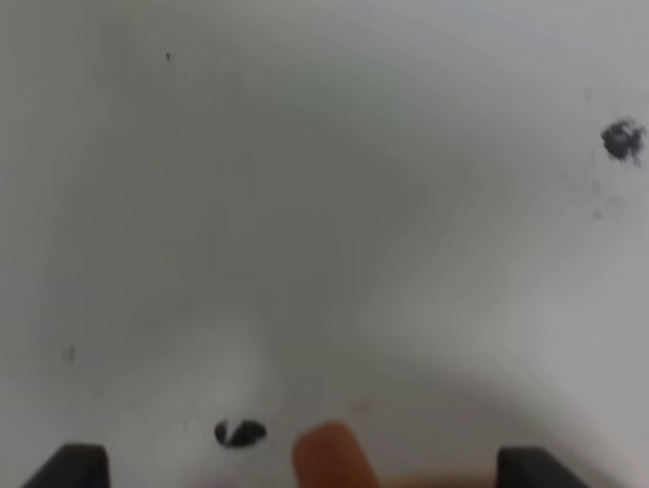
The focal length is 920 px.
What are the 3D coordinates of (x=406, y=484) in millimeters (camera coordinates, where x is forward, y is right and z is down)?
(177, 16, 46)

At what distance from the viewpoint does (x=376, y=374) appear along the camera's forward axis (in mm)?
178

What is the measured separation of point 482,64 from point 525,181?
0.080ft

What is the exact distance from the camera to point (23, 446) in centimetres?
17.1

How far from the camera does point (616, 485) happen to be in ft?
0.595

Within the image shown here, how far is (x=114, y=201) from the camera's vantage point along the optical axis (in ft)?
0.572

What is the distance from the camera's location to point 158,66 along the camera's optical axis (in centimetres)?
17.6

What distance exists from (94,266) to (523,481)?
0.097m

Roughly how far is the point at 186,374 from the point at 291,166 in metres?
0.045

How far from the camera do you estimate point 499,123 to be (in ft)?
0.597

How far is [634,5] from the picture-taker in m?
0.186

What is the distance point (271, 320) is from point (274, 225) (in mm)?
18

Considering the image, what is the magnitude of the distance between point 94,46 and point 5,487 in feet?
0.278

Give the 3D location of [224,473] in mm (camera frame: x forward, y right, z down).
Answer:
(174, -19, 44)

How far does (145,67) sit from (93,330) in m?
0.051

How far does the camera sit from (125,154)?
0.175 m

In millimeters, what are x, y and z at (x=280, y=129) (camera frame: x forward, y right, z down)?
(178, -9, -22)

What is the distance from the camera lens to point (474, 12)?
0.182 metres
